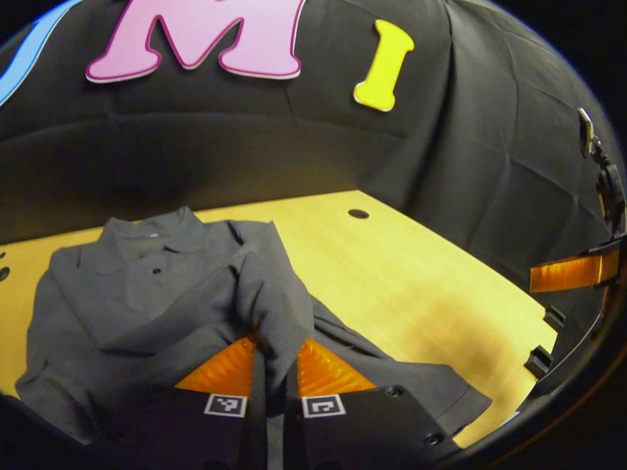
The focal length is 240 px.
camera depth of the spot at <393, 212> ... 0.617 m.
the spot at <265, 182> depth estimate ... 0.509 m.
deeper object, the spot at <474, 255> vs the spot at <356, 125> ... The spot at <474, 255>.
